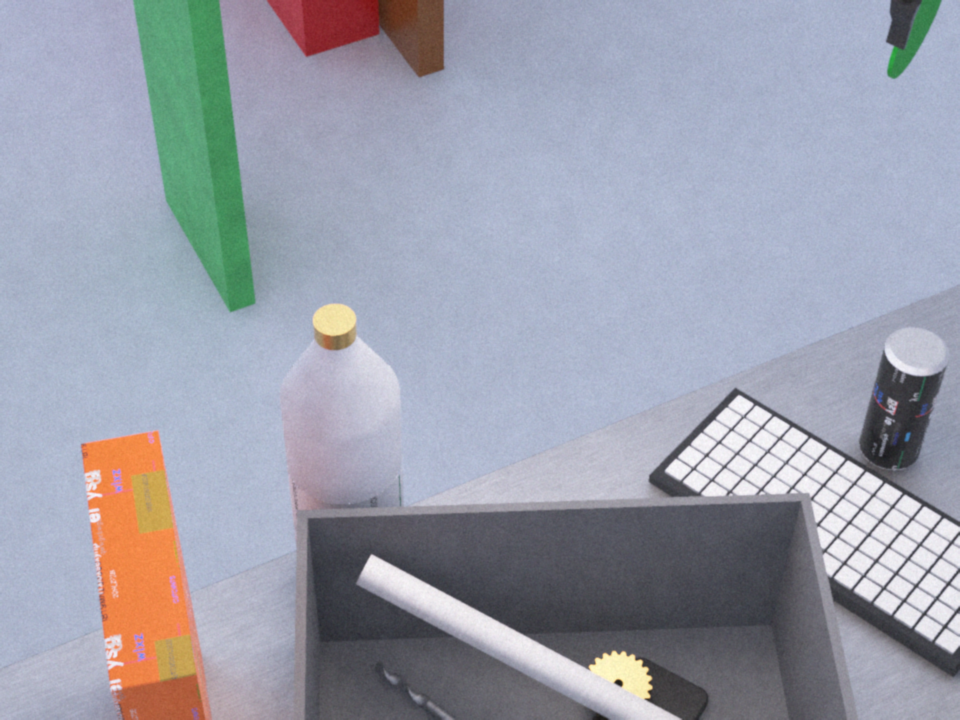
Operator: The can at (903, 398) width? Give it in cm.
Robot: About 5 centimetres.
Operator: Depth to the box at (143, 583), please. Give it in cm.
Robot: That's 115 centimetres.
